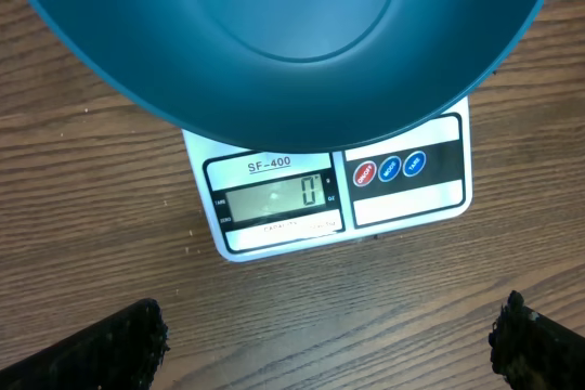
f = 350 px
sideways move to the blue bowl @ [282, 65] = left: 3 centimetres
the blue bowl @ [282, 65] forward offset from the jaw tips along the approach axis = 11 centimetres
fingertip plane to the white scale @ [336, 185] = 11 centimetres
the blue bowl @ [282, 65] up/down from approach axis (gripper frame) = up: 5 centimetres
